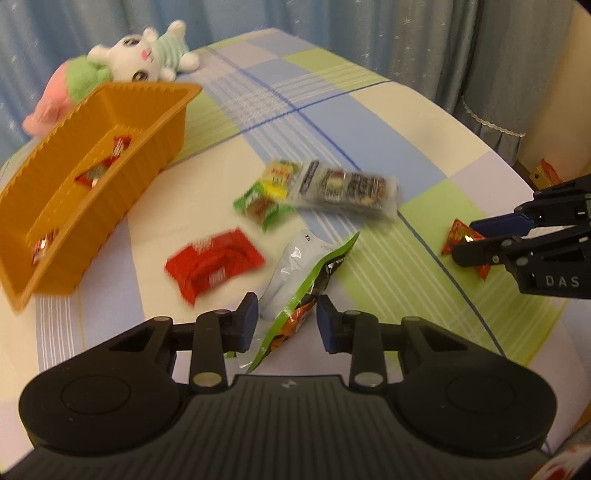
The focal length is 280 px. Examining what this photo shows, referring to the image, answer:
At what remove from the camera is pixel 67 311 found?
0.19 metres

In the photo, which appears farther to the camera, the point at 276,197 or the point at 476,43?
the point at 476,43

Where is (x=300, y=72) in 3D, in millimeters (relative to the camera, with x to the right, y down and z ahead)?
(18, -243, 364)

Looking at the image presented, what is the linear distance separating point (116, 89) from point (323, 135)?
0.28 meters

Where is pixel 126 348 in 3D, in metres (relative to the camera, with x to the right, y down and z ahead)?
(-0.052, 0.037, 0.072)

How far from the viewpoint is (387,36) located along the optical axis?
0.81m

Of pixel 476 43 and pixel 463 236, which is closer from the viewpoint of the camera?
pixel 463 236

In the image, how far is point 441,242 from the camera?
7.78 inches

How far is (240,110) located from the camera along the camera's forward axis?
0.32 metres

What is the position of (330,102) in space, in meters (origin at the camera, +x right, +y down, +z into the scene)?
(0.051, -0.162, 0.311)

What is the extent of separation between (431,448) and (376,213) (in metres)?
0.18

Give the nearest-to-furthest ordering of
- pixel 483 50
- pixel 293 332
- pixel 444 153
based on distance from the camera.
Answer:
pixel 293 332, pixel 444 153, pixel 483 50

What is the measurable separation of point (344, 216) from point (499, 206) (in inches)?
6.30

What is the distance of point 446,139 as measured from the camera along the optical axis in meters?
0.26

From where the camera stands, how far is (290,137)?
0.28 m

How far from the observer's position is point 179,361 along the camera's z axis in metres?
0.17

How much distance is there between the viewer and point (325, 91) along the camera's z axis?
1.074 feet

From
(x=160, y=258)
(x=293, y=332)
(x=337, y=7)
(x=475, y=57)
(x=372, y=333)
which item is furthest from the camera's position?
(x=475, y=57)

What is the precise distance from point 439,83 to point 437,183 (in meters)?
1.10

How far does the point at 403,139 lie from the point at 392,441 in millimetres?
288

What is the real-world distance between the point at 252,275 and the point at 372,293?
0.286 feet

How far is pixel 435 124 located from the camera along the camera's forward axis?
0.28 meters

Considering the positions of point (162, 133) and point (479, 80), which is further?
point (479, 80)
